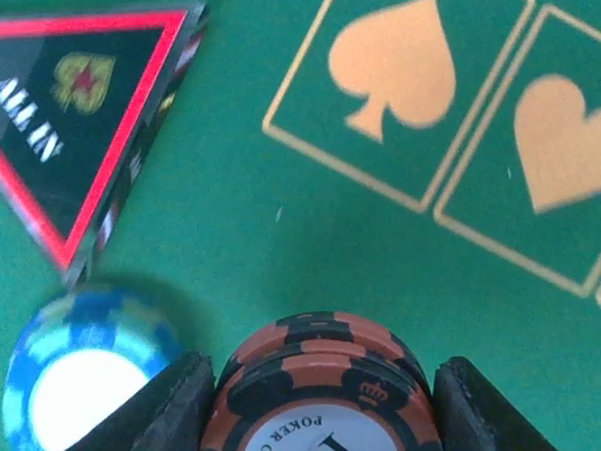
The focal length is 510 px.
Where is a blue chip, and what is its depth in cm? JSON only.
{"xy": [96, 343], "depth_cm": 10.9}
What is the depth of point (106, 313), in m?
0.112
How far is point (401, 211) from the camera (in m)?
0.120
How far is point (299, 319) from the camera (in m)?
0.093
